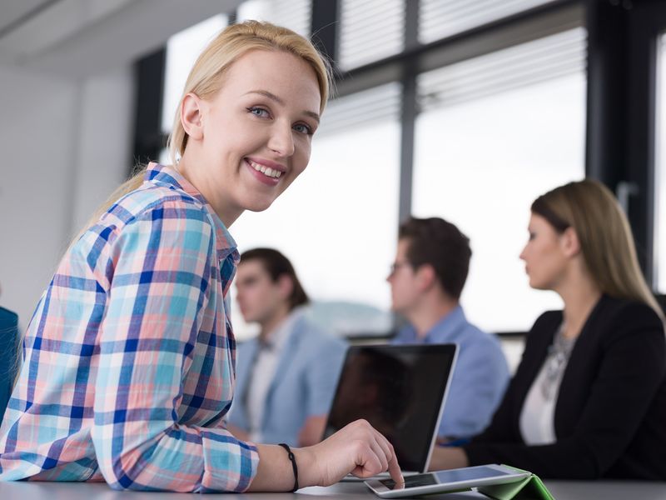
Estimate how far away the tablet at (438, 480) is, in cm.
118.4
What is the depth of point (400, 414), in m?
1.837
